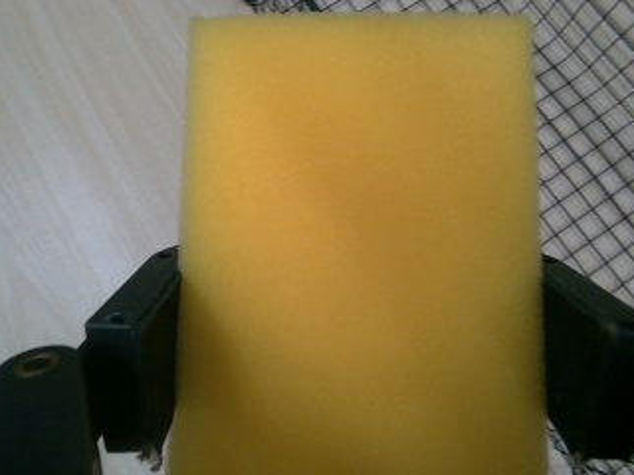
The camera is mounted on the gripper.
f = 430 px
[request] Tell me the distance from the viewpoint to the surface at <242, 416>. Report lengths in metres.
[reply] Maybe 0.076 metres.
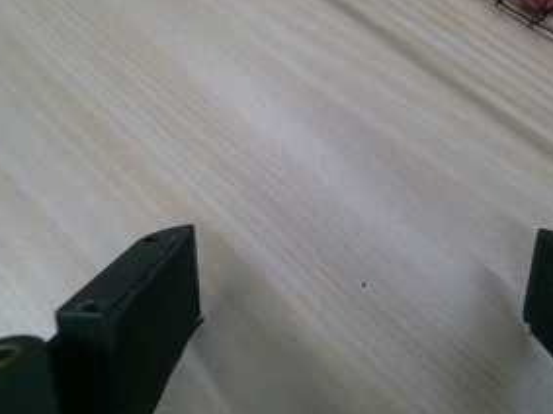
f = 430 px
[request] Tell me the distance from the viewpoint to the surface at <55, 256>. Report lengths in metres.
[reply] Maybe 0.118 metres.
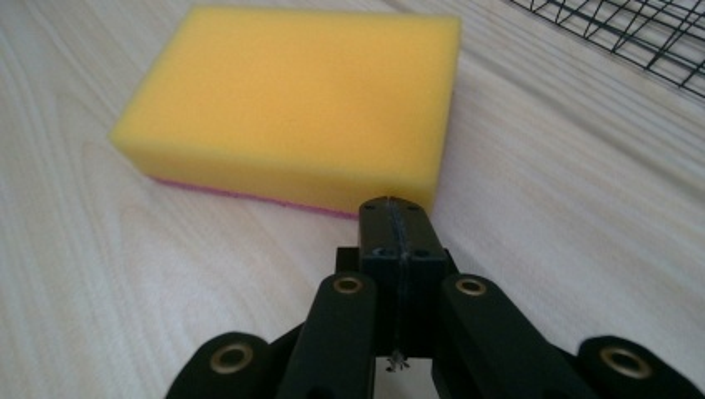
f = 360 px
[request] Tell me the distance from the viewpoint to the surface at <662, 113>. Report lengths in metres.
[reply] Maybe 0.132 metres.
